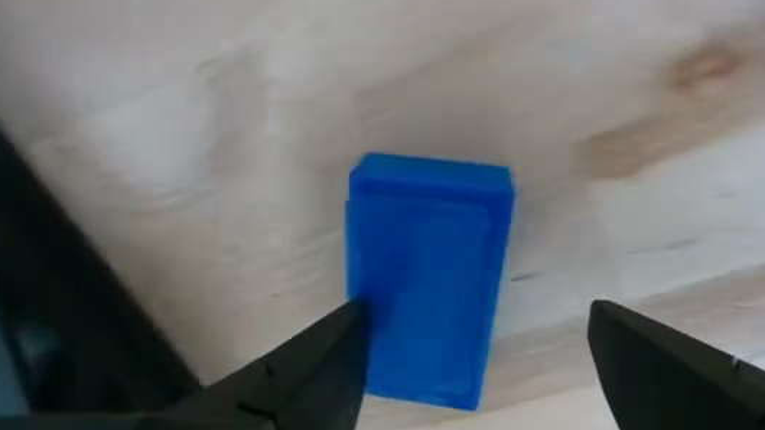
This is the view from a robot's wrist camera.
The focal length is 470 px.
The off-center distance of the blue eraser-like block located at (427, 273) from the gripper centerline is 0.5 inches left.
